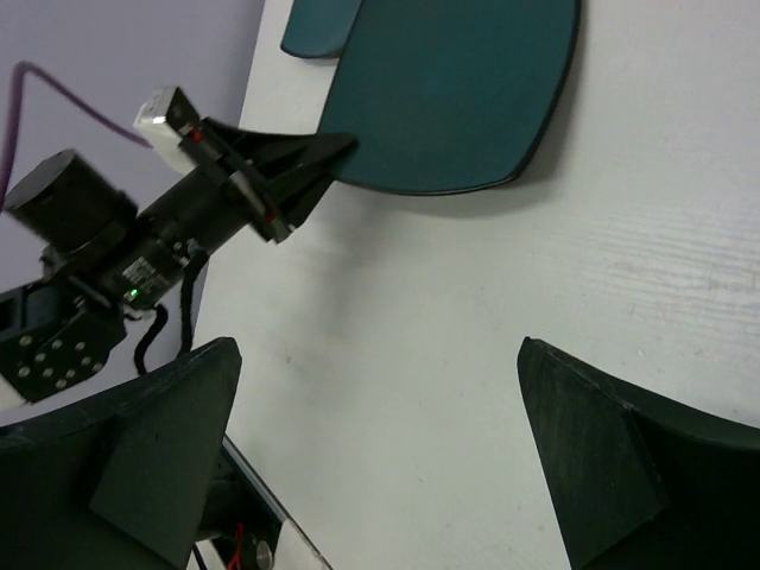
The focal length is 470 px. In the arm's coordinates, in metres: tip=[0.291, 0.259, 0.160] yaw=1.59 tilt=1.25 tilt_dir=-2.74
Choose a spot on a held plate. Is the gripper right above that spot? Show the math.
Held plate: at (464, 95)
Going straight down, the gripper lands at: (603, 363)
Offset right in the image ≈ -0.054 m
Offset up in the image ≈ 0.176 m
Image right, in the arm's axes = (cos(yaw), sin(yaw)) = (cos(1.59), sin(1.59)) = (-0.019, 1.000)
Image up, in the arm's axes = (-sin(yaw), cos(yaw)) = (-1.000, -0.019)
Move = offset right × image right + offset up × image up = -0.054 × (-0.019, 1.000) + 0.176 × (-1.000, -0.019) = (-0.175, -0.057) m
Goal = tip + move = (0.291, 0.259) + (-0.175, -0.057) = (0.116, 0.202) m
Distance to move = √((-0.175)² + (-0.057)²) = 0.184 m
Lined up (within 0.02 m)? 0.184 ≥ 0.02, so no
